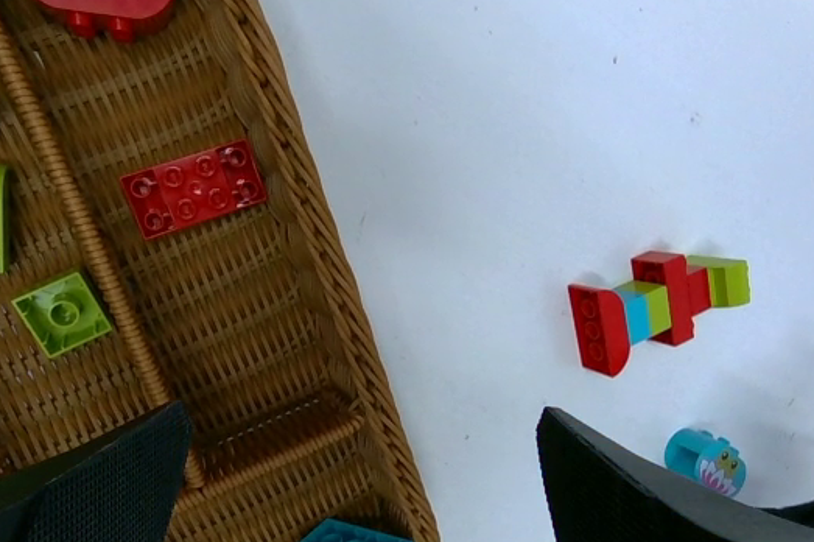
The true length of the flat red brick, not its pixel size, is 6.4 cm.
For the flat red brick, the width is 3.2 cm.
